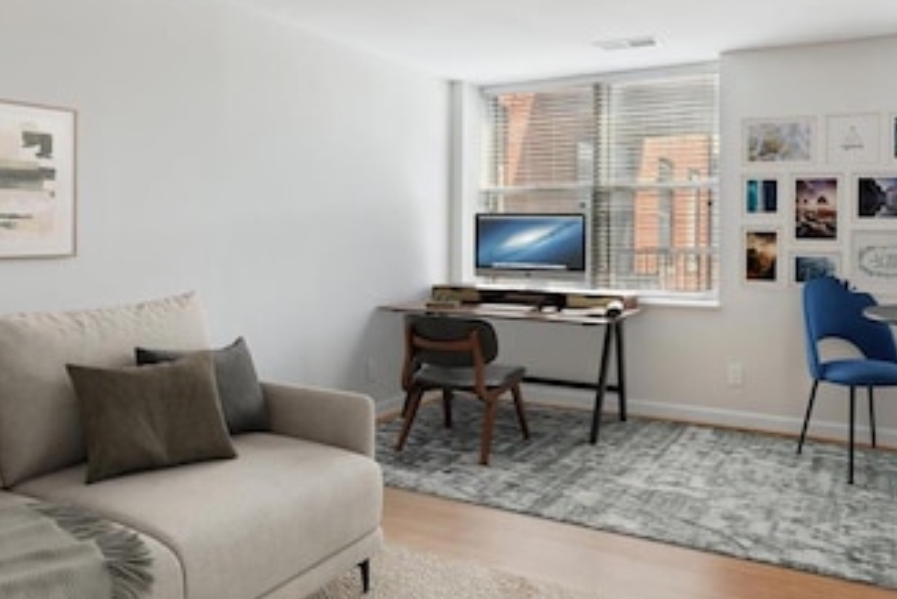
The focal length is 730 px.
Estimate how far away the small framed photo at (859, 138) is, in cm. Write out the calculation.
Endpoints: (825, 137), (883, 138)
Real span ≈ 35.2 cm
Span in the image = √((883 - 825)² + (138 - 137)²) = 58 px
Depth = focal length · real span / span in the image = 730 · 35.2 / 58 = 443.0 cm
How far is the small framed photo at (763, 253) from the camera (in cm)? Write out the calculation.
Endpoints: (760, 230), (760, 281)
Real span ≈ 32.3 cm
Span in the image = 281 - 230 = 51 px
Depth = focal length · real span / span in the image = 730 · 32.3 / 51 = 462.3 cm
